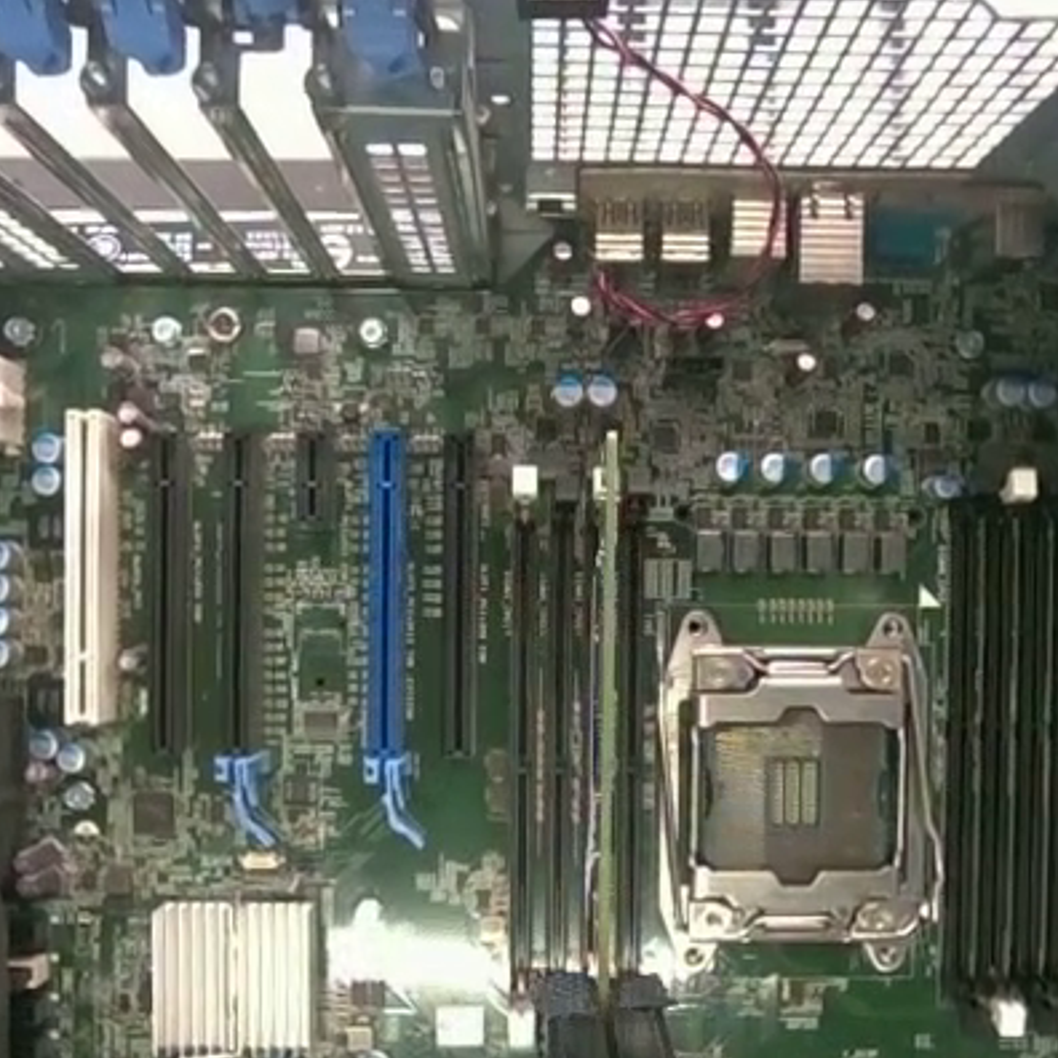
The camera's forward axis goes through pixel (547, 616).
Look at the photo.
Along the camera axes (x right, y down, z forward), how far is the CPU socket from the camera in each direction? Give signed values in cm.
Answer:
7.1, 4.2, 29.9
